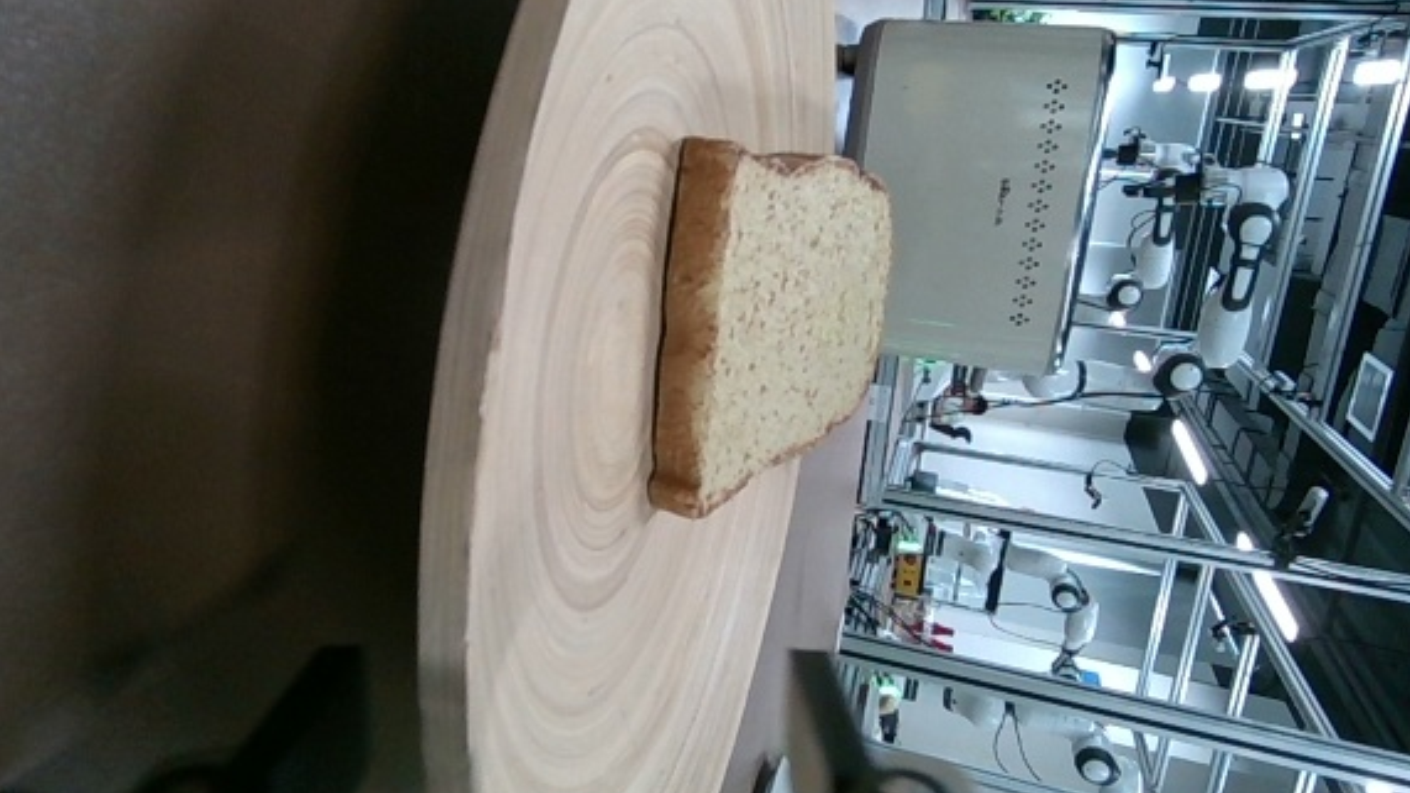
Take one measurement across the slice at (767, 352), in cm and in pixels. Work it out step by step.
Physical span: about 10.7 cm
Edges: (754, 475), (790, 155)
Span in the image = sqrt((790 - 754)^2 + (475 - 155)^2) = 322 px
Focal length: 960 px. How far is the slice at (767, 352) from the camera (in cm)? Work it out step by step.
Depth = focal length * physical span / span in the image = 960 * 10.7 / 322 = 31.9 cm
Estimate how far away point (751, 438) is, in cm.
32.1
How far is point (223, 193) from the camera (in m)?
0.136
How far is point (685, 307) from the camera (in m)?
0.287
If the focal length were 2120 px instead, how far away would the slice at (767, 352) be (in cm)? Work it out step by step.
Depth = focal length * physical span / span in the image = 2120 * 10.7 / 322 = 70.4 cm
